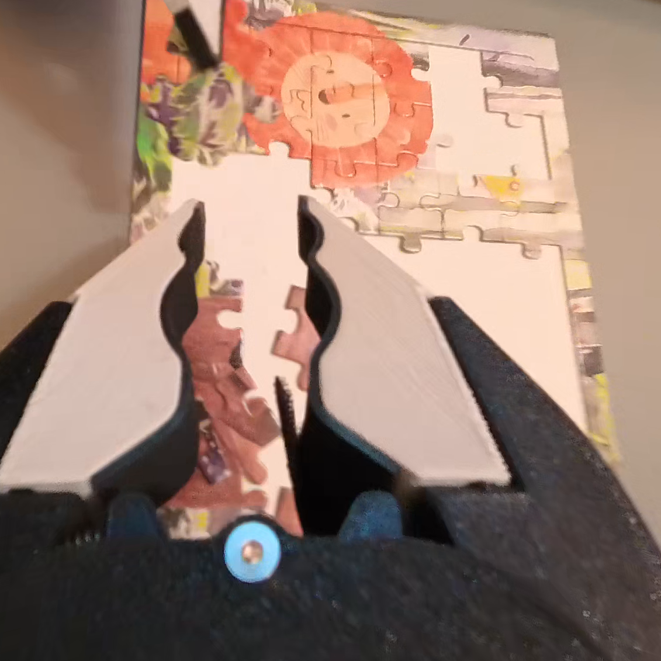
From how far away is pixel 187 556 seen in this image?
0.177 feet

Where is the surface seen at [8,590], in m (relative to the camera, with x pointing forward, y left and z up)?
(0.049, 0.034, -0.026)

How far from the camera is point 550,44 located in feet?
0.837

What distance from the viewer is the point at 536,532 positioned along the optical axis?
0.067 metres

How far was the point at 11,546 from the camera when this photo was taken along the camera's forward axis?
2.18 inches

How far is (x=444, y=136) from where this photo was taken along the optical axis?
23.1 centimetres

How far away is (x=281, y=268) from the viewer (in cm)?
20.0

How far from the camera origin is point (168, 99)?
185 millimetres

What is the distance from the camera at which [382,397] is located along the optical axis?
0.079 metres

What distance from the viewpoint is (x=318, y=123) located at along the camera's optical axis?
0.684 feet
